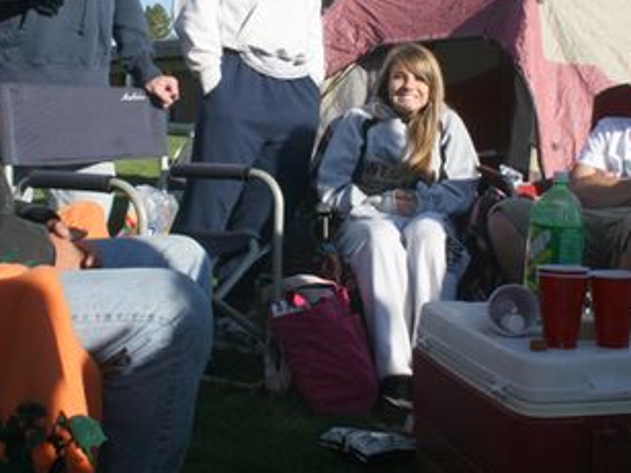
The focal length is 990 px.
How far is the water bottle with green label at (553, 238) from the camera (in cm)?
277.5
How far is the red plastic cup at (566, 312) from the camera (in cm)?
212.5
